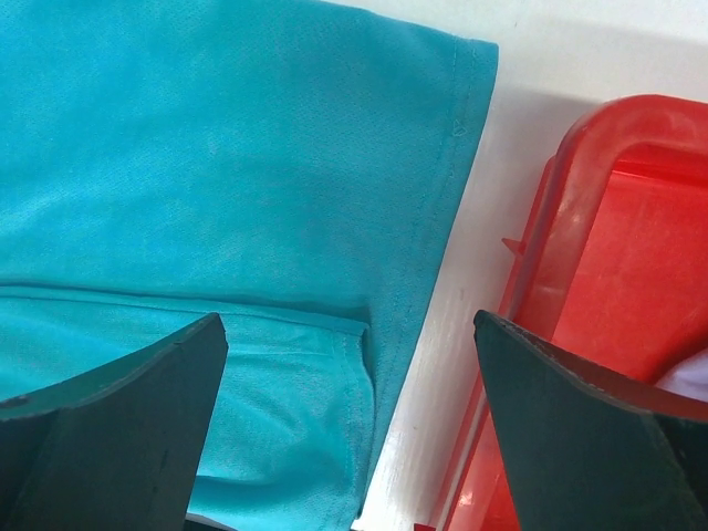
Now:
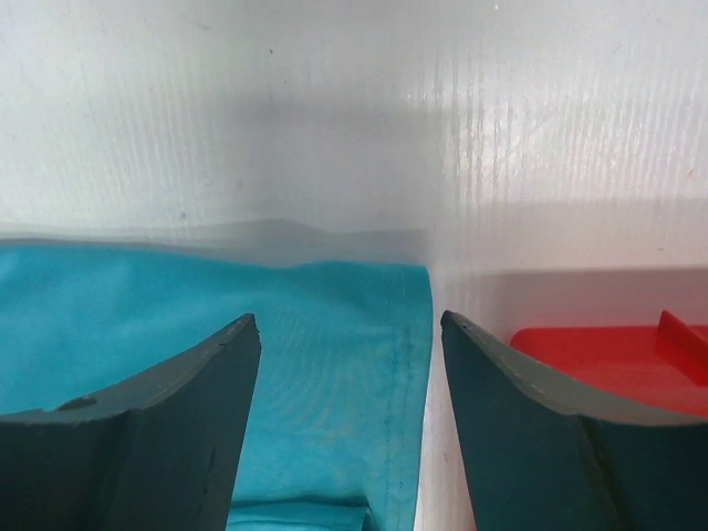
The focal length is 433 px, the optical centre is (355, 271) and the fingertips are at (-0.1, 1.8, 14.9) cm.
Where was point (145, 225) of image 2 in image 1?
out of view
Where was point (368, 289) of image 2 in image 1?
[439, 58]
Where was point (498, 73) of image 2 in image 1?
out of view
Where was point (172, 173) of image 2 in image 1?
out of view
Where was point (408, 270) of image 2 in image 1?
[483, 47]
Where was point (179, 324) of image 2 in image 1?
[249, 65]
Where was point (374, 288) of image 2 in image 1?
[444, 59]
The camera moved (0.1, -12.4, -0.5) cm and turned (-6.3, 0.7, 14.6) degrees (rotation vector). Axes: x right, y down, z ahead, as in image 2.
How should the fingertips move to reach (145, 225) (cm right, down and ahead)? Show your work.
In image 1: out of view, so can't triangulate
Depth ≈ 17.9 cm
Right of the camera = (x - centre x) * depth / focal length = (145 - 355) * 17.9 / 433 = -8.7 cm
Down from the camera = (y - centre y) * depth / focal length = (225 - 271) * 17.9 / 433 = -1.9 cm
From the fingertips = (right, down, depth) - fingertips = (-8.7, -1.9, 17.9) - (-0.1, 1.8, 14.9) = (-8.6, -3.7, 3.0) cm
Would the fingertips close on that exact spot? no
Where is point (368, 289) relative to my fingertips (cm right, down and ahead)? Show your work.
In image 1: (439, 58)
Lens distortion: small
With the camera's turn undone = (439, 58) rotated by (6.3, -0.7, -14.6) degrees = (373, -19)
Disparity in y = -19 - 289 = -308 px
Pixels from centre = -19 - 271 = -290 px
Depth = (focal length * move down - pixels from centre * move ahead) / disparity = (433 * (-12.4) - (-290) * (-0.5)) / (-308) = (-5369.2 - 145) / (-308) = -5514.2 / (-308) = 17.9 cm
Right of the camera = (x - centre x) * depth / focal length = (368 - 355) * 17.9 / 433 = 0.5 cm
Down from the camera = (y - centre y) * depth / focal length = (289 - 271) * 17.9 / 433 = 0.7 cm
From the fingertips = (right, down, depth) - fingertips = (0.5, 0.7, 17.9) - (-0.1, 1.8, 14.9) = (0.6, -1.1, 3.0) cm
Would the fingertips close on that exact spot? no
